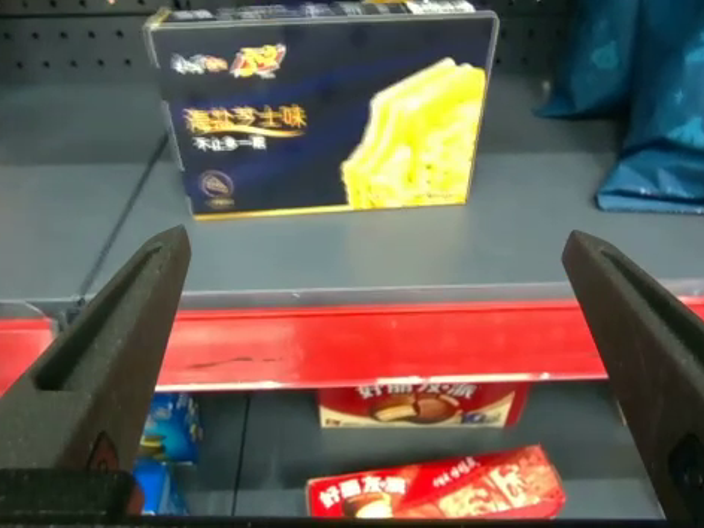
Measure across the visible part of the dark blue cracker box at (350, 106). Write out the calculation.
Actual span ≈ 15.7 cm
Edges: (166, 116), (483, 99)
Apparent span = √((483 − 166)² + (116 − 99)²) = 317 px
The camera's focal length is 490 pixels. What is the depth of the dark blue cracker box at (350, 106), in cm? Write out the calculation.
Depth = focal length × actual span ÷ apparent span = 490 × 15.7 ÷ 317 = 24.3 cm
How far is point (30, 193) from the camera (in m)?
0.303
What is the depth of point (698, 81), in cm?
24.8
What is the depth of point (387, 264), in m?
0.244
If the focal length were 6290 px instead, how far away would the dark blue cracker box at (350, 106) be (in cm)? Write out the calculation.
Depth = focal length × actual span ÷ apparent span = 6290 × 15.7 ÷ 317 = 311.5 cm
